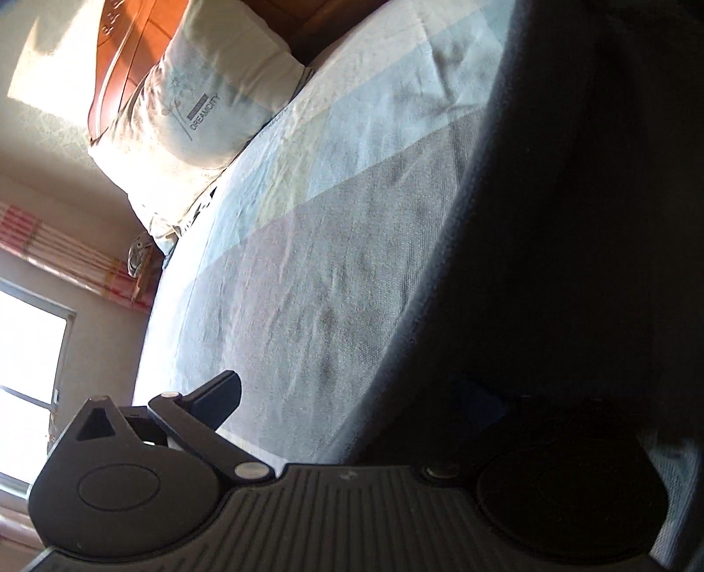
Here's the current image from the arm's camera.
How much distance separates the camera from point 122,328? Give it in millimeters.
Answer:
1813 mm
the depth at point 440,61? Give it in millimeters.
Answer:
241 mm
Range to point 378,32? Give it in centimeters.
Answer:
37.3 cm
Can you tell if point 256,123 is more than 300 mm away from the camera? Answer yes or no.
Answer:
yes
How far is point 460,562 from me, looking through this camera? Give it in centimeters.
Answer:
3.5 cm
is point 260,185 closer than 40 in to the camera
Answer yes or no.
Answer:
yes
